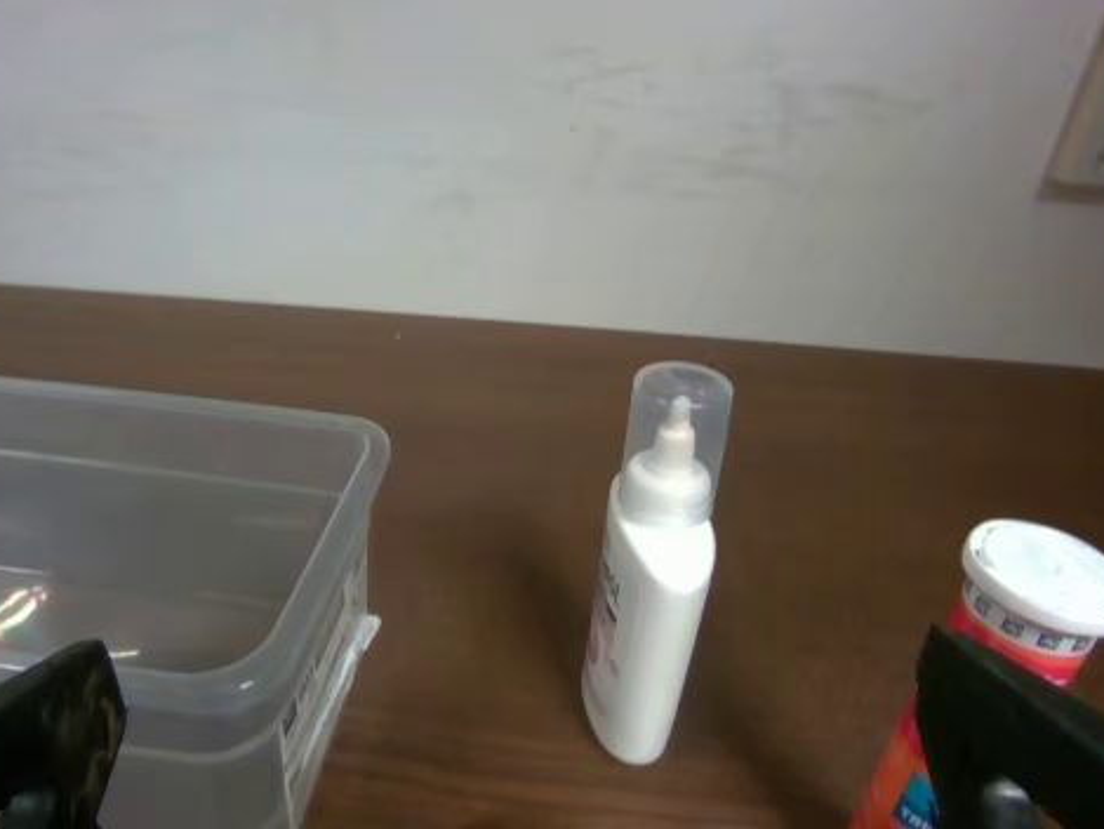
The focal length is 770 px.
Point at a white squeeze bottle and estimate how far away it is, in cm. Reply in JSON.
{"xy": [660, 533], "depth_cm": 23.6}
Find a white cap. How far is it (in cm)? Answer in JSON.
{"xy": [1036, 568], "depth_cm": 17.2}
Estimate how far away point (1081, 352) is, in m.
0.601
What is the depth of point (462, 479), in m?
0.432
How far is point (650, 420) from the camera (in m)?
0.240
